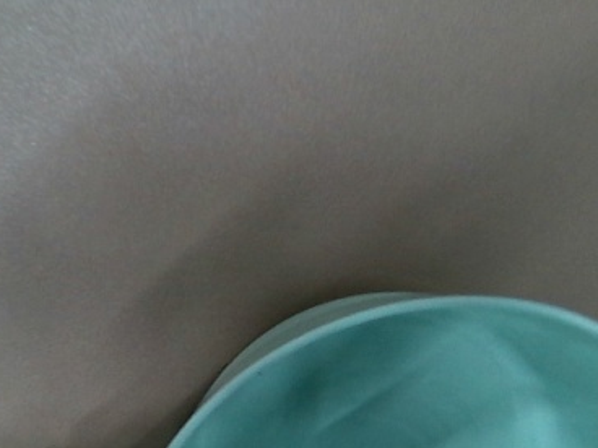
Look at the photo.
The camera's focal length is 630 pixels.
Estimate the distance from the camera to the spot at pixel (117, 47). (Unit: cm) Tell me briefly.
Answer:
13.0 centimeters.
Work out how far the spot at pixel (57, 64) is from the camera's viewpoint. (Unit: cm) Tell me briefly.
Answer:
Close to 12.9 centimeters.
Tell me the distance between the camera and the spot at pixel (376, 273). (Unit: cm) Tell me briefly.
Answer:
Approximately 15.0 centimeters.
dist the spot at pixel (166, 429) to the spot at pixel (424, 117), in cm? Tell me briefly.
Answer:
Estimated: 9.5 centimeters.
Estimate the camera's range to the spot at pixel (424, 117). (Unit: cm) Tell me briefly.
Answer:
Somewhere near 14.5 centimeters.
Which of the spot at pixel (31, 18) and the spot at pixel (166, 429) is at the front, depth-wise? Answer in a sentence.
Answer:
The spot at pixel (31, 18) is closer.
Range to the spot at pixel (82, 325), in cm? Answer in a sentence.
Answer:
That's 14.0 centimeters.
